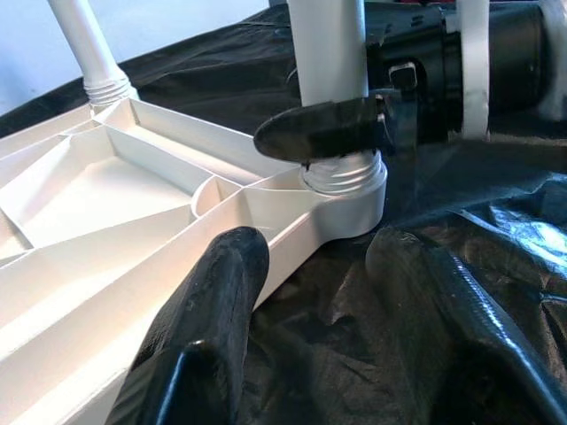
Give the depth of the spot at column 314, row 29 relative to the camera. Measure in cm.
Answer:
Approximately 16.4 cm.
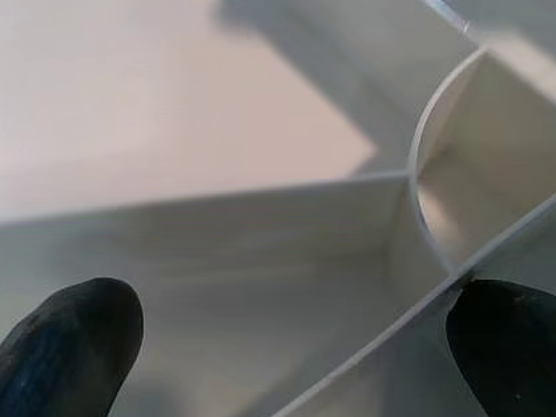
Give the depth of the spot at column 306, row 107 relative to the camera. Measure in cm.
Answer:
Approximately 14.4 cm.
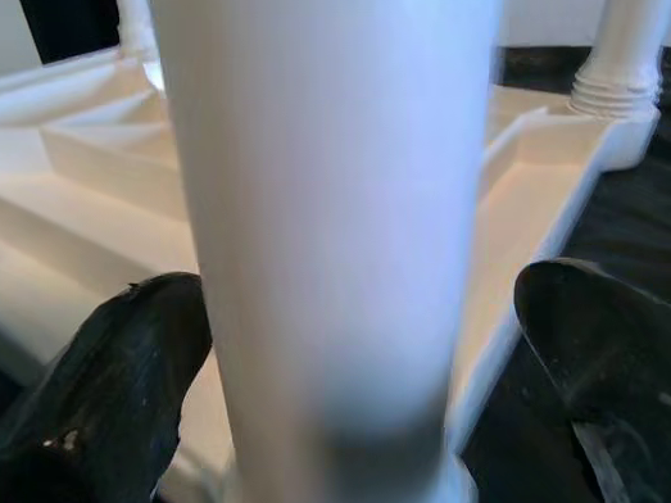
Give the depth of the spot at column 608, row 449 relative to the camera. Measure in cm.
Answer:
Approximately 7.3 cm.
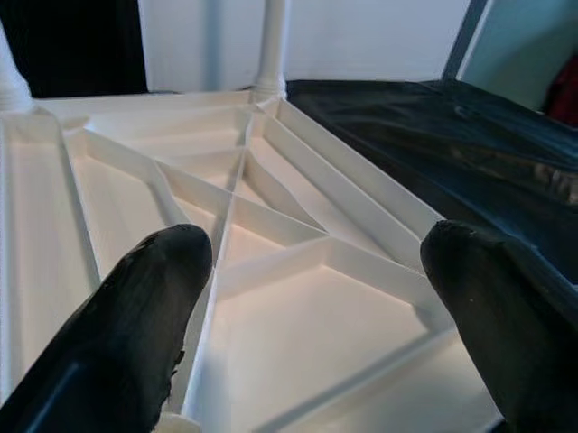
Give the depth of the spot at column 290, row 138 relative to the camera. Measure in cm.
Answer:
Approximately 44.5 cm.
